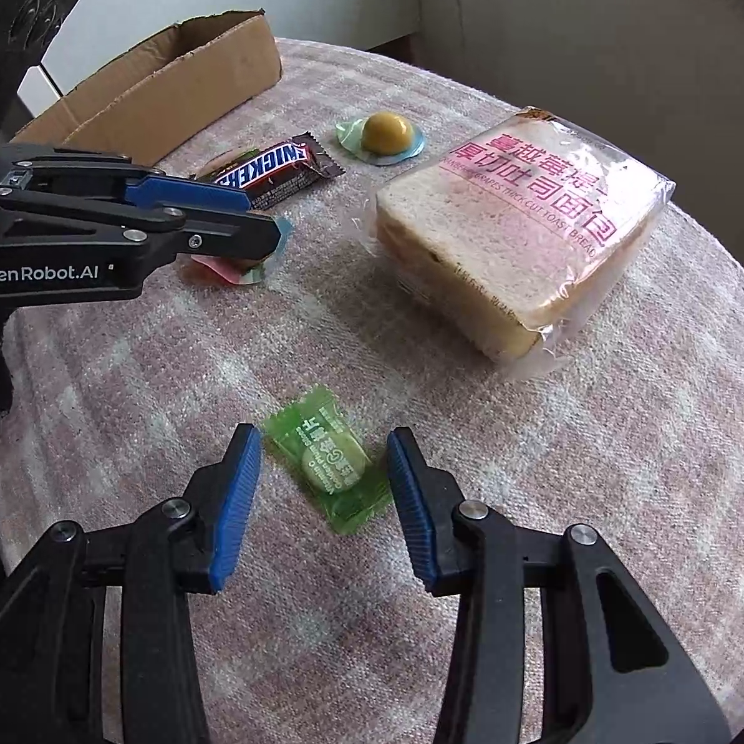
**Listing them left to right as the camera sees them, which should I name first, the green packet @ (310, 433) or the bread @ (473, 242)?
A. the green packet
B. the bread**
A

**If this photo were mirrored left-to-right, would the green packet @ (310, 433) appear on the left or right of the bread @ (473, 242)?
A. right
B. left**
A

**If the robot must leave behind whichever item appears nearer the bottom of the photo, which of the bread @ (473, 242) or the green packet @ (310, 433) does it take?
A. the green packet
B. the bread**
B

**Before grasping, the arm should get the cardboard box @ (196, 70) into the image centre. Should the camera yaw left or right?
A. left
B. right**
A

